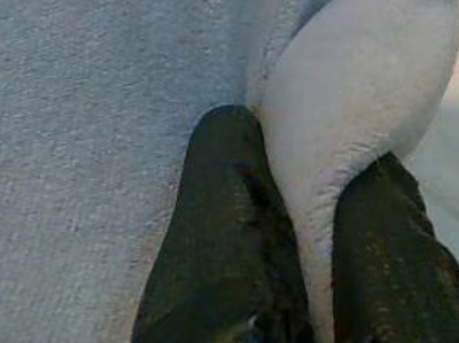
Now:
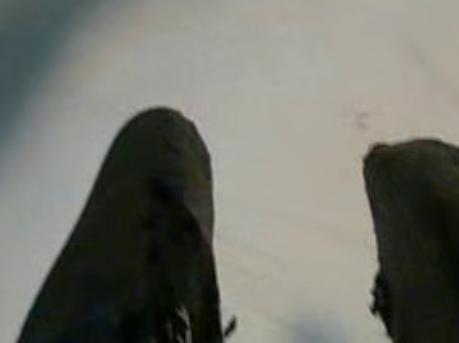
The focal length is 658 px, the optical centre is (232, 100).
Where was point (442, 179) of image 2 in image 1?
on the gripper
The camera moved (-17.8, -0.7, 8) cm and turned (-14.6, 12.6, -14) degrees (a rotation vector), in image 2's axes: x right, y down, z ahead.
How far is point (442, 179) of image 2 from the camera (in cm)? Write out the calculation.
Match in image 1: it moves with the camera, so can't triangulate
Estimated depth: about 8.0 cm
